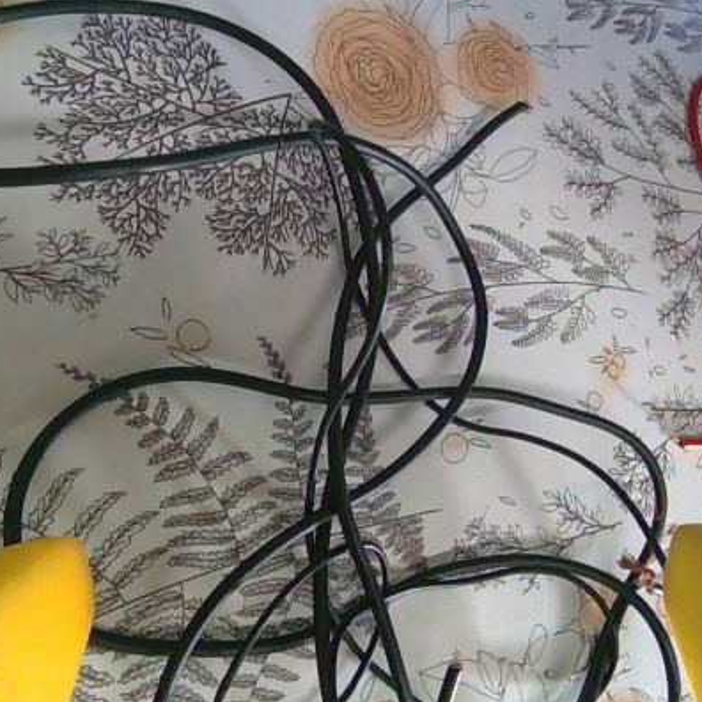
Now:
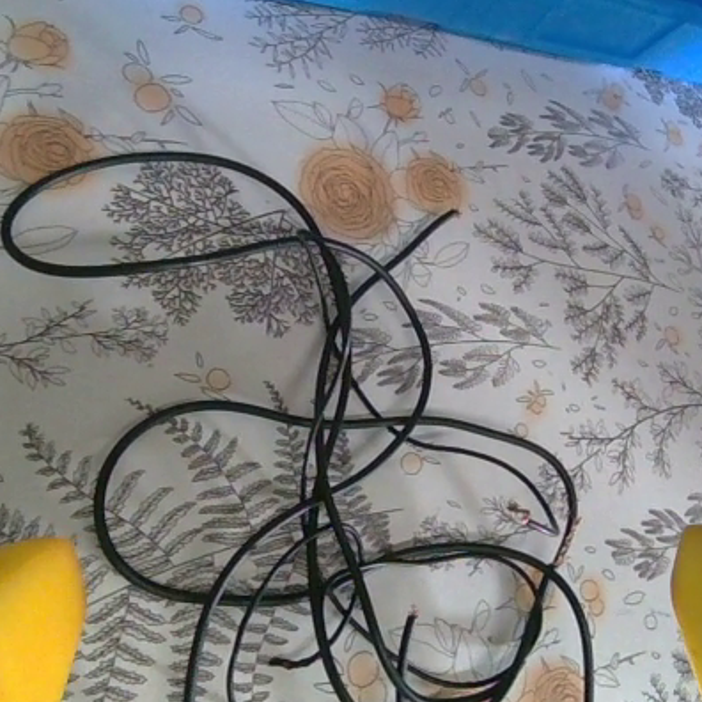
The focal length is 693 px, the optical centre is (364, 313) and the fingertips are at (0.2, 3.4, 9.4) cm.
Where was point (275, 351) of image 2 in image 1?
[273, 295]
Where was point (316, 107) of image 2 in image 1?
out of view
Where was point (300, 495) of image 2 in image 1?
[306, 497]
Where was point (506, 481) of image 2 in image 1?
[573, 470]
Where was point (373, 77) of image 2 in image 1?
out of view
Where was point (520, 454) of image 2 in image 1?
[591, 435]
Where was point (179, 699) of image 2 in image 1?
out of view
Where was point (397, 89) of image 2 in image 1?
out of view
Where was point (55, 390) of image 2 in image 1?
out of view
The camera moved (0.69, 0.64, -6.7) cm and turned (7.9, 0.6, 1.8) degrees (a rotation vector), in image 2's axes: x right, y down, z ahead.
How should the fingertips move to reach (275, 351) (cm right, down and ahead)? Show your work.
Match in image 1: (273, 295)
Lens distortion: small
Without the rotation = (273, 295) rotated by (-7.9, -0.6, -1.8) degrees = (266, 394)
Parallax in y = 394 − 351 = 43 px
Pixels from centre = 394 − 313 = 81 px
Depth = (focal length × move down − pixels from centre × move ahead) ÷ parallax = (693 × 0.64 − 81 × (-6.7)) ÷ 43 = (443.52 − (-542.7)) ÷ 43 = 986.22 ÷ 43 = 22.9 cm
Right of the camera = (x − centre x) × depth ÷ focal length = (275 − 364) × 22.9 ÷ 693 = -2.9 cm
Down from the camera = (y − centre y) × depth ÷ focal length = (351 − 313) × 22.9 ÷ 693 = 1.3 cm
From the fingertips = (right, down, depth) − fingertips = (-2.9, 1.3, 22.9) − (0.2, 3.4, 9.4) = (-3.1, -2.1, 13.5) cm
Between the fingers? no
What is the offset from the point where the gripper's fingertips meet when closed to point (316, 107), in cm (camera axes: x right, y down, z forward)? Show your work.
Match in image 1: out of view, so can't triangulate
Estimated depth ≈ 27.2 cm
Right of the camera = (x − centre x) × depth ÷ focal length = (316 − 364) × 27.2 ÷ 693 = -1.9 cm
Down from the camera = (y − centre y) × depth ÷ focal length = (107 − 313) × 27.2 ÷ 693 = -8.1 cm
From the fingertips = (right, down, depth) − fingertips = (-1.9, -8.1, 27.2) − (0.2, 3.4, 9.4) = (-2.1, -11.5, 17.8) cm
Between the fingers? no
